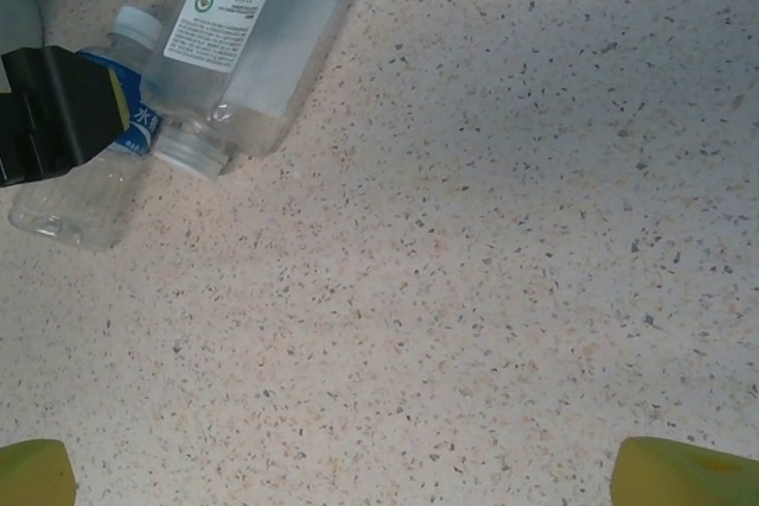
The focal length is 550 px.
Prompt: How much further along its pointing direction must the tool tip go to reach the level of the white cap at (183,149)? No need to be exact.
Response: Around 248 millimetres to go.

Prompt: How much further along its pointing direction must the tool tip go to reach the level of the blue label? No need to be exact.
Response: Around 270 millimetres to go.

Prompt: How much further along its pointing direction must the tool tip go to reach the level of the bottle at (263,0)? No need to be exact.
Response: Around 255 millimetres to go.

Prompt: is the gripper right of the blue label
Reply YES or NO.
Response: YES.

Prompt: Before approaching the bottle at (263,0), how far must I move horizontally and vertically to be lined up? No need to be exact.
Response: Just 39 millimetres to the left and 70 millimetres up.

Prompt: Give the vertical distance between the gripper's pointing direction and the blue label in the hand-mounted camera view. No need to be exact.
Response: That's 2 millimetres up, gripper frame.

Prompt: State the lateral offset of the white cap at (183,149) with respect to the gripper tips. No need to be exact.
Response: That's 90 millimetres to the left.

